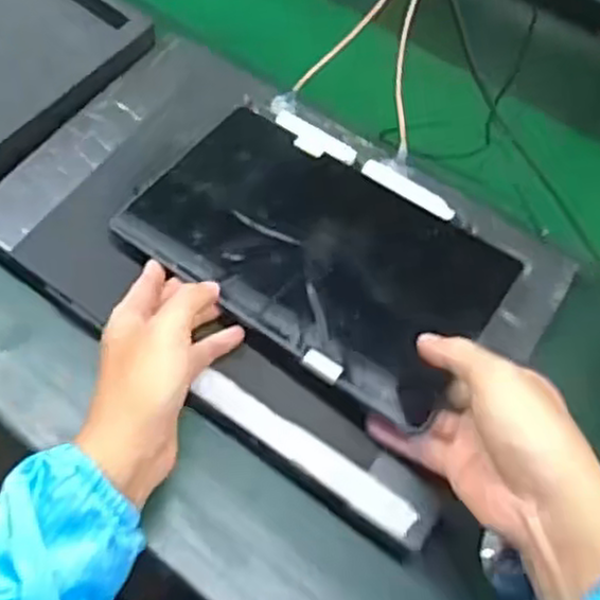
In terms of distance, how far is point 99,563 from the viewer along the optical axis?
0.39m

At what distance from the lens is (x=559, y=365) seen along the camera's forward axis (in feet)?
1.93

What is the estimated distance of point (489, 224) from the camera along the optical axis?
2.045 ft

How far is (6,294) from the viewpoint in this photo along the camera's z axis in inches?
21.38

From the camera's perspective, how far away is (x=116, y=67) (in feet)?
2.05

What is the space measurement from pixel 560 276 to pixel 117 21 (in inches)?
16.40

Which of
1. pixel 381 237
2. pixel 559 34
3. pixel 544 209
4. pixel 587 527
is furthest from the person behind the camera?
pixel 559 34

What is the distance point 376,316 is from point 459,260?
3.22 inches

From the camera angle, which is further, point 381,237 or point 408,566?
point 381,237

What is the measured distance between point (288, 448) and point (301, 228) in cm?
15.7

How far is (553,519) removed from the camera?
1.349 ft

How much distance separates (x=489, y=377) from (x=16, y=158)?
1.260 feet

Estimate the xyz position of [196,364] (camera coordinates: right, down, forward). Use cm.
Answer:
(-7.1, 4.2, 51.6)

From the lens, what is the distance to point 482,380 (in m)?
0.43

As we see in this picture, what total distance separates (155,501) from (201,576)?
0.169 ft

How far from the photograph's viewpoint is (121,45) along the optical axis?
2.072ft

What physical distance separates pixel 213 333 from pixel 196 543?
5.20 inches

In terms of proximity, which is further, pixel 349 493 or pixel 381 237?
pixel 381 237

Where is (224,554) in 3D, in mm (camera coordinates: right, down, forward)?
(-50, 157, 495)

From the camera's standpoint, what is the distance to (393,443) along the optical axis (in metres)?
0.51

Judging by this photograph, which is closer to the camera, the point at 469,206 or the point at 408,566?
the point at 408,566

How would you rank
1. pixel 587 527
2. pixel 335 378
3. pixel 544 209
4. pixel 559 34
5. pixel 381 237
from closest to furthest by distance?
pixel 587 527 → pixel 335 378 → pixel 381 237 → pixel 544 209 → pixel 559 34

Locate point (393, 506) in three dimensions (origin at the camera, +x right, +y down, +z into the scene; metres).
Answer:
(0.054, 0.125, 0.503)
